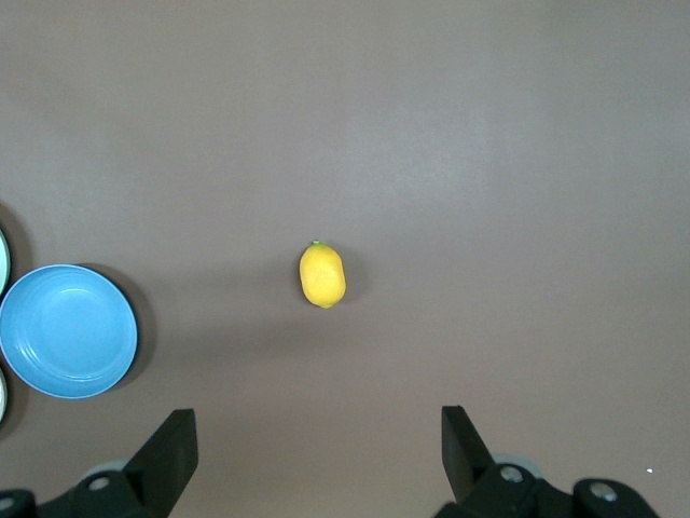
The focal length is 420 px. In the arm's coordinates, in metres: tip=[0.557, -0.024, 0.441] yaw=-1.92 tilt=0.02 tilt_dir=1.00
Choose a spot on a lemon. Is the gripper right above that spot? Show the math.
Lemon: pixel (321, 274)
Where the gripper would land: (343, 271)
Error right in the picture: about -0.029 m
Error up in the picture: about -0.002 m
Picture right, in the arm's axes = (cos(yaw), sin(yaw)) = (cos(-1.92), sin(-1.92)) = (-0.342, -0.940)
Picture up, in the arm's axes = (-sin(yaw), cos(yaw)) = (0.940, -0.342)
Move = error right * picture right + error up * picture up = -0.029 * (-0.342, -0.940) + (-0.002) * (0.940, -0.342) = (0.008, 0.028) m
Target = tip + move = (0.557, -0.024) + (0.008, 0.028) = (0.565, 0.004) m
Distance to move = sqrt(0.008^2 + 0.028^2) = 0.029 m
Lined up (within 0.02 m)? 0.029 >= 0.02, so no
